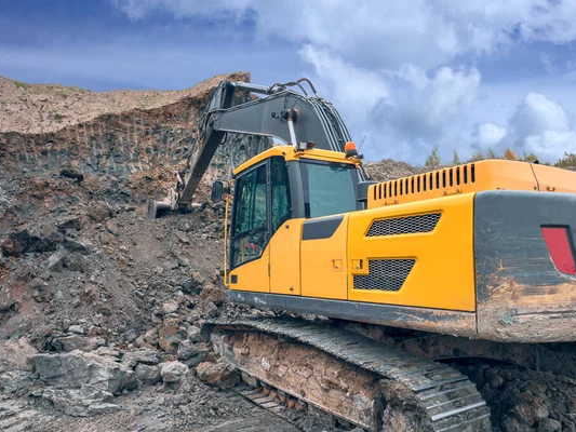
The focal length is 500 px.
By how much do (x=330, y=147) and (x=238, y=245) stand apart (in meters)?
1.54

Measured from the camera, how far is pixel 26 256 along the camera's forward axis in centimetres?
813

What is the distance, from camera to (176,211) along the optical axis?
10.5 meters

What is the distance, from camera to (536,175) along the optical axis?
3432 mm

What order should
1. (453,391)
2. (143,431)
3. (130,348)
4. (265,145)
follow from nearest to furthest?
(453,391) → (143,431) → (130,348) → (265,145)

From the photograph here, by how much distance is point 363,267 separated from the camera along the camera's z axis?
3713mm

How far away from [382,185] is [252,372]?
2630 mm

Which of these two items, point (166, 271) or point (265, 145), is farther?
point (265, 145)

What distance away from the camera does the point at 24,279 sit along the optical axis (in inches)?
295

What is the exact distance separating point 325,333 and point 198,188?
8197mm

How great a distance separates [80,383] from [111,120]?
8.54 meters

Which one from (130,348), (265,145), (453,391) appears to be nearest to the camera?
(453,391)

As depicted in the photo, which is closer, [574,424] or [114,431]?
[574,424]

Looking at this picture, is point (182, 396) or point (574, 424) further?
point (182, 396)

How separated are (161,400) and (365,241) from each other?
2935 millimetres

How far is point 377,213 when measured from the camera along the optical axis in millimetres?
3605

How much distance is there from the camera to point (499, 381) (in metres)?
3.97

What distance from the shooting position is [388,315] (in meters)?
3.48

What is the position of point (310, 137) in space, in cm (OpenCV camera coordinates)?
(28, -95, 604)

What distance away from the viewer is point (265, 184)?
5018 millimetres

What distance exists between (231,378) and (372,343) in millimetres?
2054

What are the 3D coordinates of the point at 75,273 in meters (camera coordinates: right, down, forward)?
(-3.30, 0.90, 7.84)

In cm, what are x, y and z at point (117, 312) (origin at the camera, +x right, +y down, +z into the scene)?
(-248, 140, 731)
